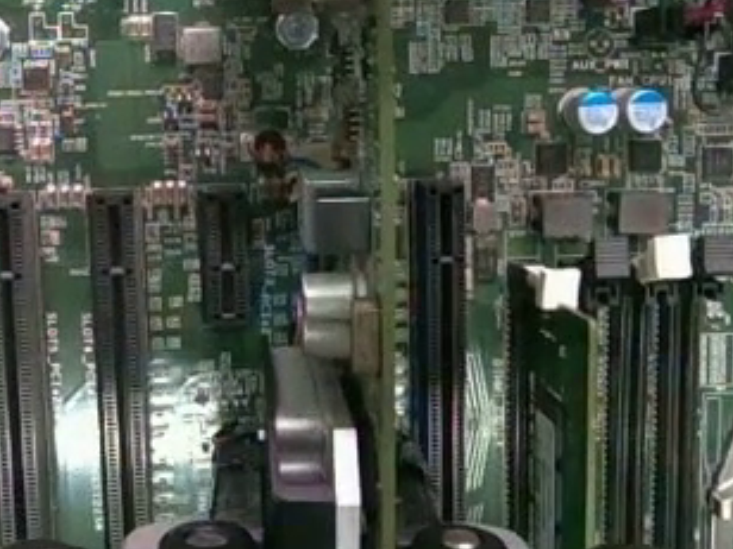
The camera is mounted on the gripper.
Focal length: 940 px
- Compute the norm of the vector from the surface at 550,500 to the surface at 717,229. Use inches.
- approx. 2.5 inches
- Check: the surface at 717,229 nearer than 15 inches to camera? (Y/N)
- Y
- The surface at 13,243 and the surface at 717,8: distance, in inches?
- approx. 5.3 inches
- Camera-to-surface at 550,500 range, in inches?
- approx. 7.3 inches
